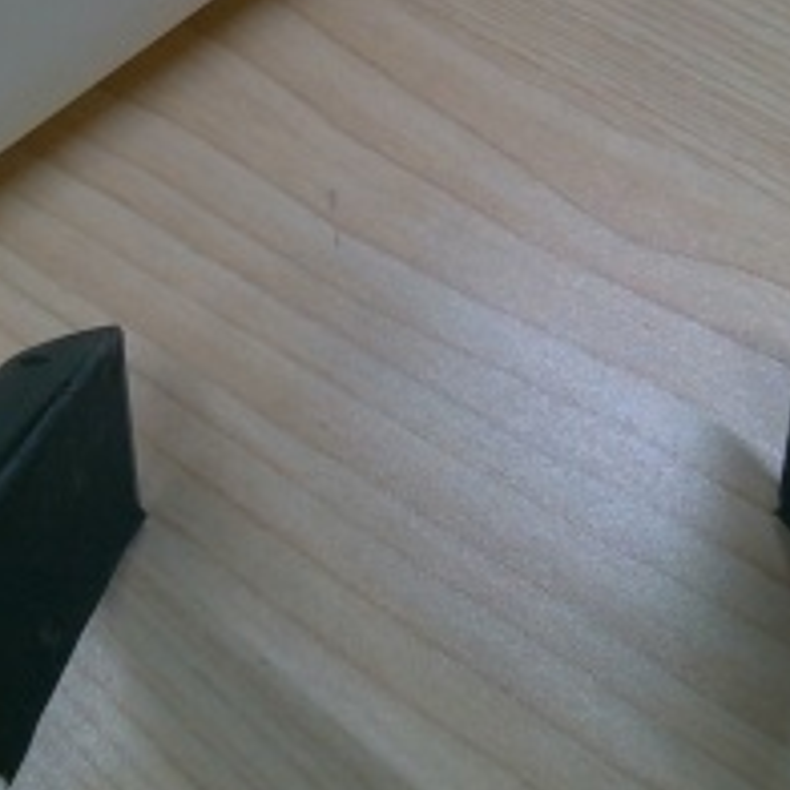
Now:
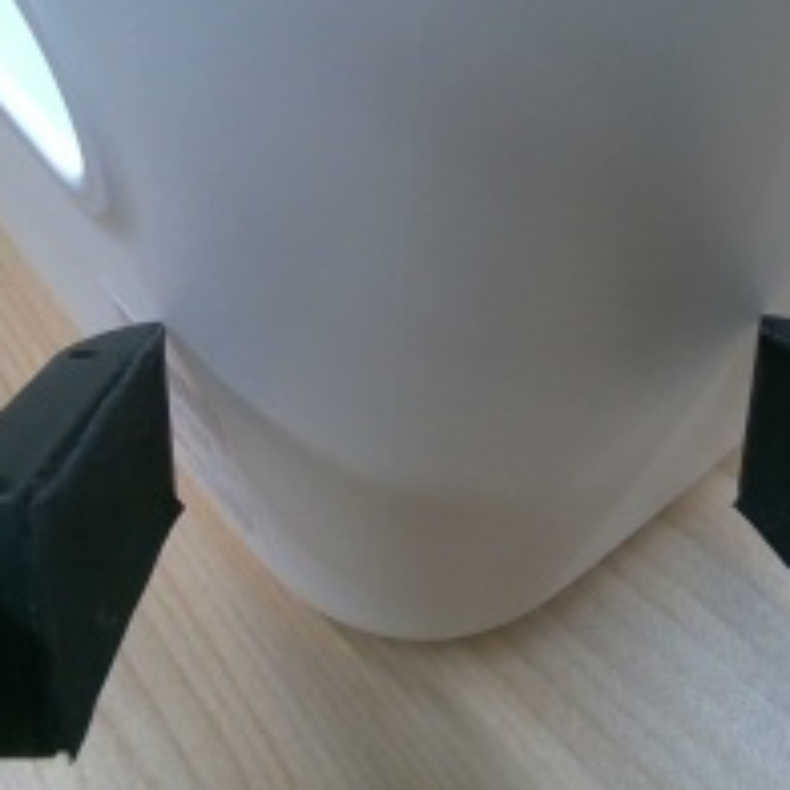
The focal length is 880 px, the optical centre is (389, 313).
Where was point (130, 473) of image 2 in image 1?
on the gripper
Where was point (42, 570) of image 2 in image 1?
on the gripper
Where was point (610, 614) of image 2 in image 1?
[48, 211]
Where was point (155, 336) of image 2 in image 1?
on the gripper
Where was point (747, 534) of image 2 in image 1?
[234, 101]
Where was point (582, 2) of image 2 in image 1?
out of view
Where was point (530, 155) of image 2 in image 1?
out of view
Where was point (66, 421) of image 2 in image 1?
on the gripper
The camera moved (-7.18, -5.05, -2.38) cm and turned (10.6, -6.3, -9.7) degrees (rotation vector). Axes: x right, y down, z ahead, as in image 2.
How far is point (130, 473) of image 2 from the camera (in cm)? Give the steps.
In image 1: it moves with the camera, so can't triangulate
Estimated depth ≈ 8.1 cm
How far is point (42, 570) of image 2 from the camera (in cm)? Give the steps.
In image 1: it moves with the camera, so can't triangulate
Estimated depth ≈ 6.3 cm
